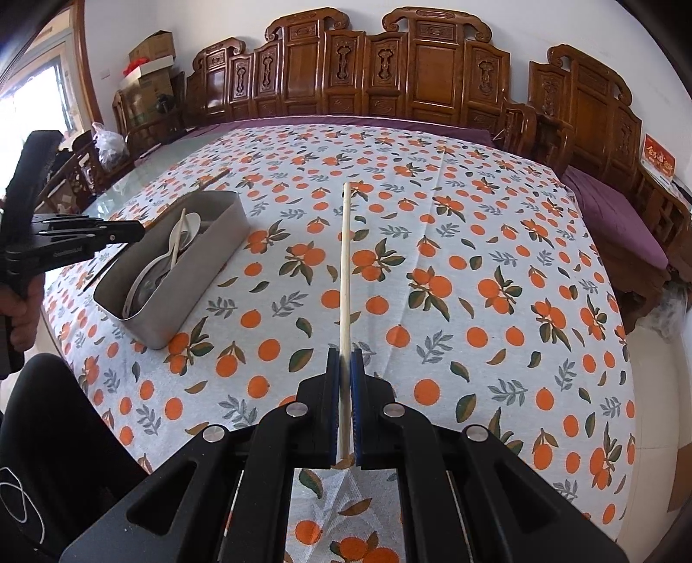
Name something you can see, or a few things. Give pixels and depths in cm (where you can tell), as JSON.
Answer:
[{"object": "pale chopstick", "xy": [344, 259]}, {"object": "tabletop", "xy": [475, 242], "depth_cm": 29.5}]

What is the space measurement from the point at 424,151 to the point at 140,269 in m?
0.557

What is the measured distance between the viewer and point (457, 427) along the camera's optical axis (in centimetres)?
16.7

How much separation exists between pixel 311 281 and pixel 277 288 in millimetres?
36

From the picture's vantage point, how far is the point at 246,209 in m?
0.370

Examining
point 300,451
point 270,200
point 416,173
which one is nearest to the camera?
point 300,451

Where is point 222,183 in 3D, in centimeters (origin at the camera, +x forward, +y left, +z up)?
(44.8, 23.7, 21.1)

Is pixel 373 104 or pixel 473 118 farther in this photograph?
pixel 373 104

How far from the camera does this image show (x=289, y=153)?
51.4 cm

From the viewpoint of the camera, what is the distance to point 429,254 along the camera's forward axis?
28.4 cm

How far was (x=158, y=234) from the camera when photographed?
0.971 ft

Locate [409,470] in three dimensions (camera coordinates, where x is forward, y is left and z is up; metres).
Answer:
(0.055, -0.016, -0.045)

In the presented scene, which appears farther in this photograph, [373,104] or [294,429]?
[373,104]

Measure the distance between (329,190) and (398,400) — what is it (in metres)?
0.317

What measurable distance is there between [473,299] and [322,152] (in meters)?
0.431

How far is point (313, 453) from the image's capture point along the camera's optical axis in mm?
66

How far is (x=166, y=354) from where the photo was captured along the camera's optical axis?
21.8cm

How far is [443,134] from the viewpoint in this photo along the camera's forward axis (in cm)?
91.1
